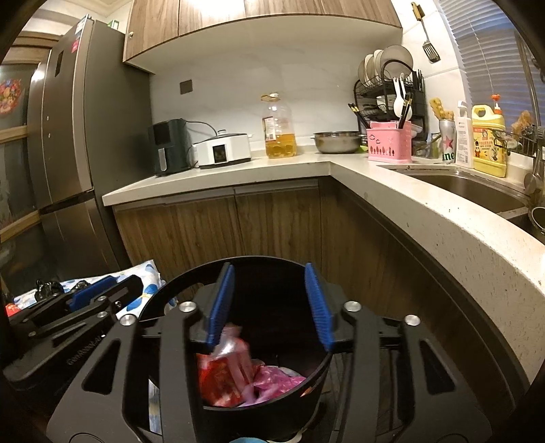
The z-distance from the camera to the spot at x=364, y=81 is 85 cm.
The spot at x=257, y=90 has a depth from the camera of 108 cm.
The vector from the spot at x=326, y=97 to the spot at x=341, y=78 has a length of 17 cm.
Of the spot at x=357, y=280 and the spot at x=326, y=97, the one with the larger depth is the spot at x=326, y=97.
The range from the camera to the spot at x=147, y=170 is 111 cm.
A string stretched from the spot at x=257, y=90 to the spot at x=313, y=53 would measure 45 cm.
